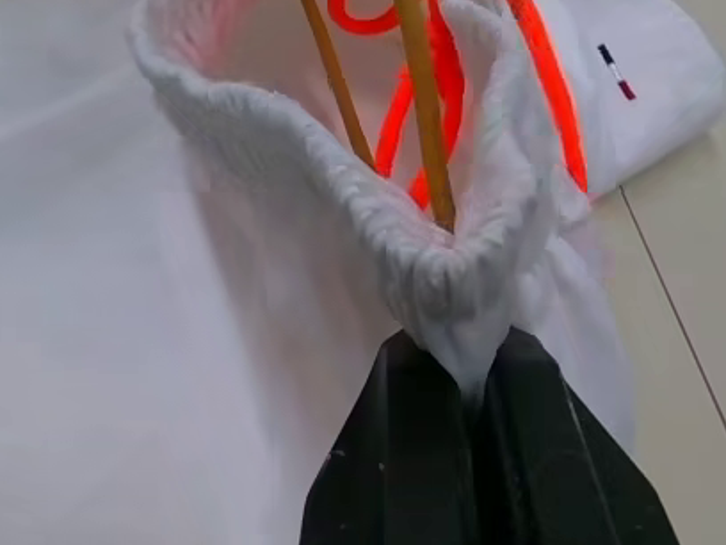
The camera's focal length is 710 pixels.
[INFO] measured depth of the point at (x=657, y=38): 332 millimetres.
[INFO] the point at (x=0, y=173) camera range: 224 millimetres.
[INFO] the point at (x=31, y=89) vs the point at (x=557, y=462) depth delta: 182 millimetres.
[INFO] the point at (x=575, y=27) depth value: 321 millimetres.
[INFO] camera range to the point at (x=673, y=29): 337 millimetres.
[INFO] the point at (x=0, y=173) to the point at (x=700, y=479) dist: 264 millimetres.
